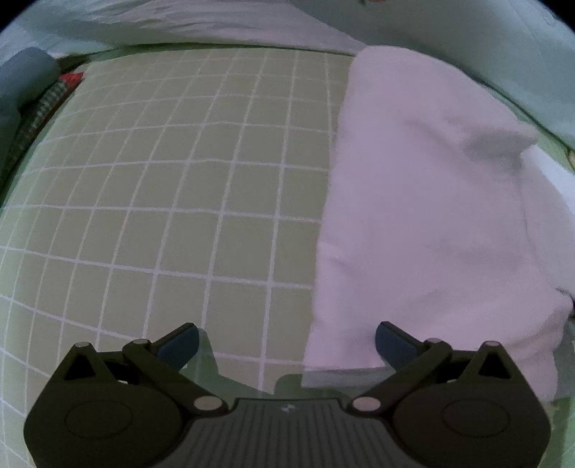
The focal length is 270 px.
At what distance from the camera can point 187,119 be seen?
0.771 ft

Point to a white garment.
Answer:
(424, 201)

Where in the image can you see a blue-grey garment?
[21, 83]

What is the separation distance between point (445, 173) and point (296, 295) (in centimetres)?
15.7

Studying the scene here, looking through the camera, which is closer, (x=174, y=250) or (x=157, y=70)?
(x=174, y=250)

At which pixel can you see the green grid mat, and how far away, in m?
(179, 179), 0.206 m

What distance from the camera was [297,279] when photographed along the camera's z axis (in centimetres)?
17.8

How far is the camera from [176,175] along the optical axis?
0.21m

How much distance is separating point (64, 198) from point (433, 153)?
0.34m

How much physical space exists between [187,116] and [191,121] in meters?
0.01

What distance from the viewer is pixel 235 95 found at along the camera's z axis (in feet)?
0.83

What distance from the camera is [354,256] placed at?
163 millimetres

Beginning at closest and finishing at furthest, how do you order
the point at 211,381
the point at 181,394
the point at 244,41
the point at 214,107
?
the point at 181,394 → the point at 211,381 → the point at 214,107 → the point at 244,41

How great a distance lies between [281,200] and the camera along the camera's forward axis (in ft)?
0.67

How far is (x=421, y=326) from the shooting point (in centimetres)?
14.9

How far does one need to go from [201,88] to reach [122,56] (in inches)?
9.35

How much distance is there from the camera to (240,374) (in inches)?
5.91

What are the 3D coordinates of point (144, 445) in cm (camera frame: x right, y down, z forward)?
(-2.9, 4.0, 3.9)

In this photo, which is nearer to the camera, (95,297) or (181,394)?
(181,394)

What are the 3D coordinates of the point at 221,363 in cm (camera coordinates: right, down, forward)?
(-3.9, 6.8, 15.2)
